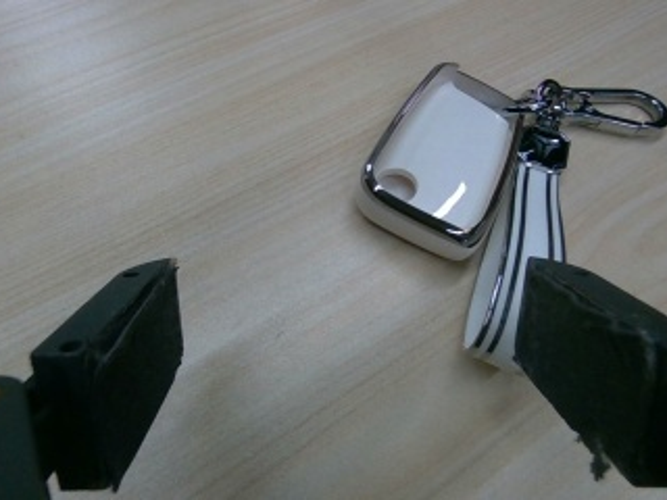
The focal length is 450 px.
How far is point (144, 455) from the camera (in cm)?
10.9
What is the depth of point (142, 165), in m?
0.147
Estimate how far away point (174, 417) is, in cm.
11.3
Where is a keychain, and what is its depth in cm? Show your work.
Location: (465, 161)
Opposite edges: (393, 121), (562, 224)
Size in the image = sqrt((562 - 393)**2 + (224 - 121)**2) = 198 px
Physical size ~ 5.8 cm
Distance from the camera = focal length * physical size / size in the image = 450 * 5.8 / 198 = 13.2 cm
